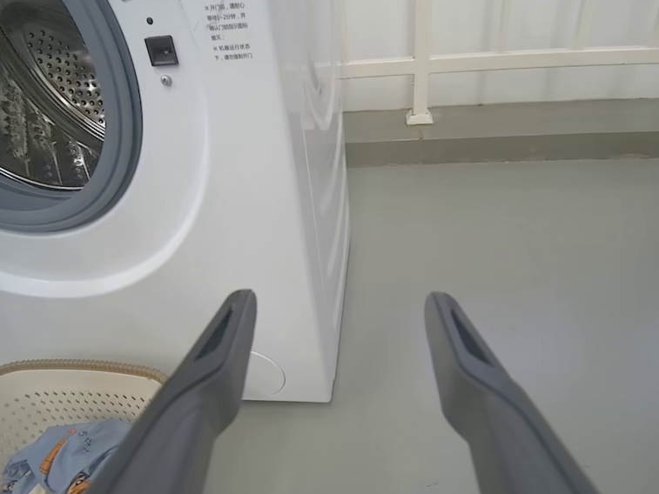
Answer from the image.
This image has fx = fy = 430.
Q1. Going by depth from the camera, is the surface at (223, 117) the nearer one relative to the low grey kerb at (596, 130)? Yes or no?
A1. yes

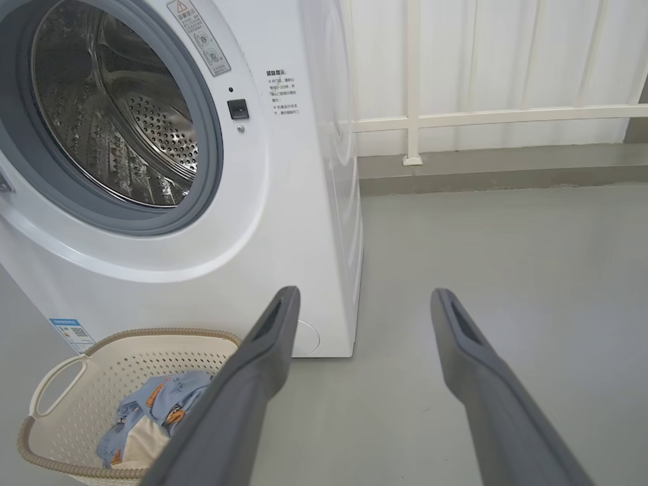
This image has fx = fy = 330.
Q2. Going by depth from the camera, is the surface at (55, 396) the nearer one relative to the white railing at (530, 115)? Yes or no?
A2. yes

